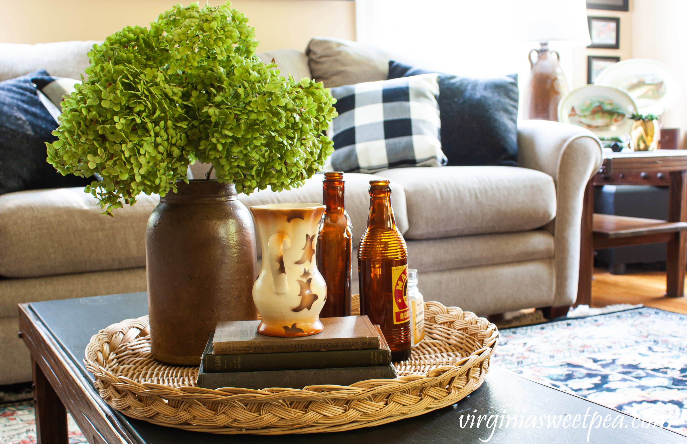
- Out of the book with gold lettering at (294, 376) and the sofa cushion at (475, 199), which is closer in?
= book with gold lettering
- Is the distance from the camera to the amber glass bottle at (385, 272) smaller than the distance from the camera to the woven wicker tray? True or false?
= false
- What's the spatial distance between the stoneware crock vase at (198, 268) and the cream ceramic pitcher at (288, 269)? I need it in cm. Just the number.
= 13.8
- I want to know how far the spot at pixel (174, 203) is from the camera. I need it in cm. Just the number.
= 105.5
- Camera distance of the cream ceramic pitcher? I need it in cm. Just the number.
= 98.0
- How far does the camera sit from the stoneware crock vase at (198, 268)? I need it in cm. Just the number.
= 105.1
